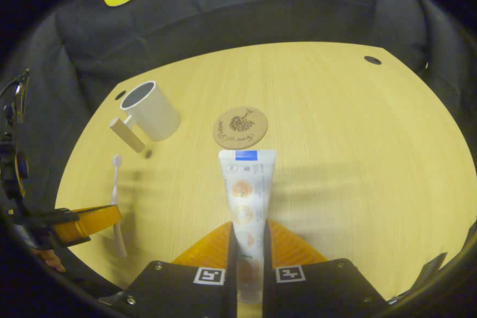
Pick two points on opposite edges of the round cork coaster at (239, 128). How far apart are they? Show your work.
Actual size ≈ 9.6 cm
Opposite edges: (213, 135), (266, 120)
Size in pixels = √((266 − 213)² + (135 − 120)²) = 55 px
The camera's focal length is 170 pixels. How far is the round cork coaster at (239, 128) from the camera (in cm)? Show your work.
Distance from the camera = focal length × actual size / size in pixels = 170 × 9.6 / 55 = 29.7 cm
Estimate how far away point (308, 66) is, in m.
0.37
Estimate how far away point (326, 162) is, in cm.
22.5
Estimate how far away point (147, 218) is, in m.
0.22
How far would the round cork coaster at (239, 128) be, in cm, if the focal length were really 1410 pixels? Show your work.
Distance from the camera = focal length × actual size / size in pixels = 1410 × 9.6 / 55 = 246.1 cm
